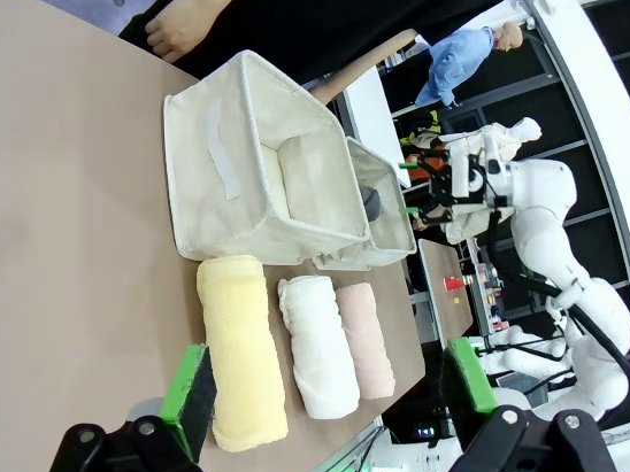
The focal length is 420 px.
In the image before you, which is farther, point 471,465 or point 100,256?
point 100,256

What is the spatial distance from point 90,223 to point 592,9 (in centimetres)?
543.1

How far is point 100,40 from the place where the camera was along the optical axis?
1.372ft

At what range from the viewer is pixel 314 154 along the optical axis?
0.690m

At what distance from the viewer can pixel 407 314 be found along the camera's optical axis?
3.821 feet

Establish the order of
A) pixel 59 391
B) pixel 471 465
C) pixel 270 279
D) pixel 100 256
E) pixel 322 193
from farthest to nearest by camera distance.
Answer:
pixel 322 193
pixel 270 279
pixel 100 256
pixel 59 391
pixel 471 465

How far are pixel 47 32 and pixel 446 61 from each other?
2222 mm

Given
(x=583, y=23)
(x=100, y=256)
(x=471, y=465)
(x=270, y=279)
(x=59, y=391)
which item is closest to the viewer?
(x=471, y=465)

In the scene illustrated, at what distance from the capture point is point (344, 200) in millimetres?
665

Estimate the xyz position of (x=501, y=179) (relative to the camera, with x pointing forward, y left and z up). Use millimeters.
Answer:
(685, -331, 100)

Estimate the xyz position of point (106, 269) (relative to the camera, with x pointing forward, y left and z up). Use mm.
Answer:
(364, 199, -32)

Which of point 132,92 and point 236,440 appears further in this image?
point 132,92

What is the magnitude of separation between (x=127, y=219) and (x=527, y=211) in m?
0.649

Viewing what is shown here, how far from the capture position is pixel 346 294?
0.748m

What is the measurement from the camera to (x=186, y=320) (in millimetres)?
439

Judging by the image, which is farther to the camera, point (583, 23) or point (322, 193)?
point (583, 23)

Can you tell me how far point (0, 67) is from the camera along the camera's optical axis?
0.959 feet

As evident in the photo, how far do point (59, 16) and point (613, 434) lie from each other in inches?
190.84

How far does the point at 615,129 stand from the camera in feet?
11.288

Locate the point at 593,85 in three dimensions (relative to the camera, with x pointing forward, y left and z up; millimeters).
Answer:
(3563, -2979, 1619)

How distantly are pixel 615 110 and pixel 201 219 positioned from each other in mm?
4633

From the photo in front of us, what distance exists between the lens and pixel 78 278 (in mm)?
335

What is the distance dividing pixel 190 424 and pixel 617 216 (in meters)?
4.639
